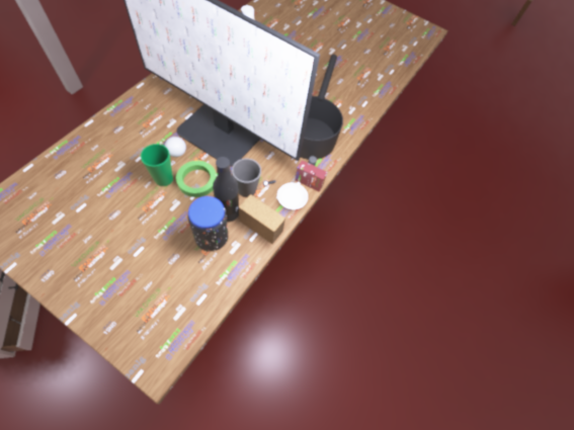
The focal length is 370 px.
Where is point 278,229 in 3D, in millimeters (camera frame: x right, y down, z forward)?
(-20, 35, 936)

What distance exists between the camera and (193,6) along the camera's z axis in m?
0.79

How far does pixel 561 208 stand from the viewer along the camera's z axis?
222.7 centimetres

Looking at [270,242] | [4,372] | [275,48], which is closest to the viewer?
[275,48]

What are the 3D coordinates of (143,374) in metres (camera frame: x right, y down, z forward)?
(-0.308, 0.342, 0.815)

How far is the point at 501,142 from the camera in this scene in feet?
7.99

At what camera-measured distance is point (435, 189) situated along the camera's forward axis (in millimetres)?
2213

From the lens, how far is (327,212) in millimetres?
2076

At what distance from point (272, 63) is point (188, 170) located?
0.41 m

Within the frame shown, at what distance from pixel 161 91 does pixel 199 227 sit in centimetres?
59.0

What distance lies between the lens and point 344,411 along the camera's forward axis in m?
1.63

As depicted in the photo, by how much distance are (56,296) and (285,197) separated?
0.60m

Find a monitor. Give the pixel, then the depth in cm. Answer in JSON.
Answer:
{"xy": [220, 65], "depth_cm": 88.6}

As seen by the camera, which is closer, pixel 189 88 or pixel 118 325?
pixel 118 325

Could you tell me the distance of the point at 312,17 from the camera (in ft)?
4.71

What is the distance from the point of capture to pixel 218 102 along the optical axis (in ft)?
3.31

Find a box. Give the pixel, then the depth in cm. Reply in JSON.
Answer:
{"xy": [261, 219], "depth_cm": 92.1}

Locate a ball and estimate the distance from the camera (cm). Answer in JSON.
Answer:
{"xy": [175, 147], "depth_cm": 103.5}

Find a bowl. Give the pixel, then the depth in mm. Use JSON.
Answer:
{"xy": [293, 195], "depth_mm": 1049}

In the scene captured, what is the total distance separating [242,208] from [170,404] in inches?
43.55

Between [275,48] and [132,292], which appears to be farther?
[132,292]
